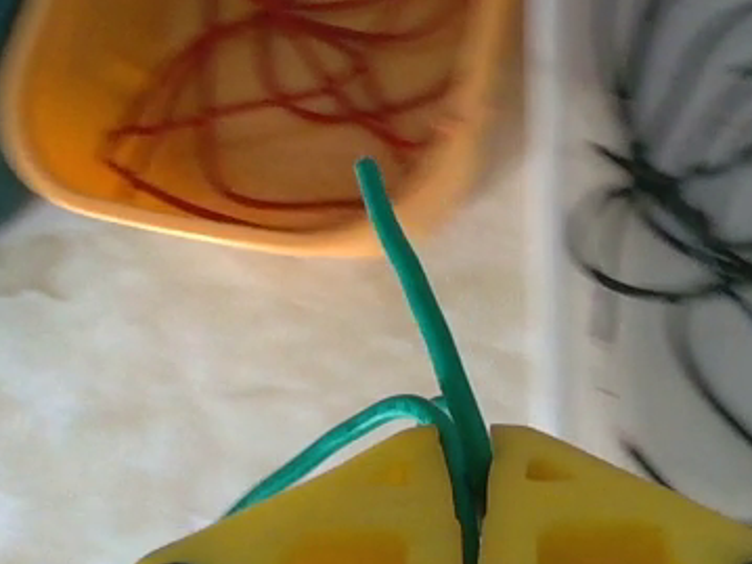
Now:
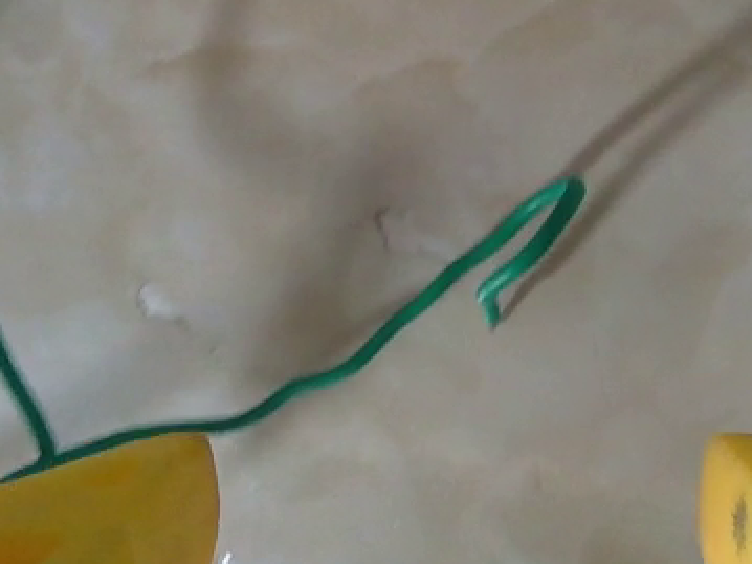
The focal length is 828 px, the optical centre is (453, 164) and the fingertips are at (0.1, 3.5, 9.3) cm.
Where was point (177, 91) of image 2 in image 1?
[241, 406]
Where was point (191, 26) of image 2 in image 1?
[253, 376]
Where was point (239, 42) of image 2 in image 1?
[276, 385]
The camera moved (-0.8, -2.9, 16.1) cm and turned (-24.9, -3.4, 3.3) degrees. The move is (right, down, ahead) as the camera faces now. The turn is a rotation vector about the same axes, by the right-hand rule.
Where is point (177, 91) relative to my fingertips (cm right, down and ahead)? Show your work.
In image 1: (241, 406)
Lens distortion: small
Without the rotation = (241, 406) rotated by (24.9, 3.4, -3.3) degrees = (302, 48)
Disparity in x = 302 − 177 = 125 px
Pixels from centre = 302 − 453 = -151 px
Depth = (focal length × move right − pixels from centre × move ahead) ÷ disparity = (828 × (-0.8) − (-151) × 16.1) ÷ 125 = (-662.4 − (-2431.1)) ÷ 125 = 1768.7 ÷ 125 = 14.1 cm
Right of the camera = (x − centre x) × depth ÷ focal length = (177 − 453) × 14.1 ÷ 828 = -4.7 cm
Down from the camera = (y − centre y) × depth ÷ focal length = (91 − 164) × 14.1 ÷ 828 = -1.2 cm
Offset = (right, down, depth) − fingertips = (-4.7, -1.2, 14.1) − (0.1, 3.5, 9.3) = (-4.8, -4.7, 4.8) cm
Between the fingers? no
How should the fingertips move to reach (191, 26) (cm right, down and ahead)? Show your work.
In image 1: (253, 376)
Lens distortion: small
Without the rotation = (253, 376) rotated by (24.9, 3.4, -3.3) degrees = (310, 19)
Disparity in x = 310 − 191 = 119 px
Pixels from centre = 310 − 453 = -143 px
Depth = (focal length × move right − pixels from centre × move ahead) ÷ disparity = (828 × (-0.8) − (-143) × 16.1) ÷ 119 = (-662.4 − (-2302.3)) ÷ 119 = 1639.9 ÷ 119 = 13.8 cm
Right of the camera = (x − centre x) × depth ÷ focal length = (191 − 453) × 13.8 ÷ 828 = -4.4 cm
Down from the camera = (y − centre y) × depth ÷ focal length = (26 − 164) × 13.8 ÷ 828 = -2.3 cm
Offset = (right, down, depth) − fingertips = (-4.4, -2.3, 13.8) − (0.1, 3.5, 9.3) = (-4.5, -5.8, 4.5) cm
Between the fingers? no
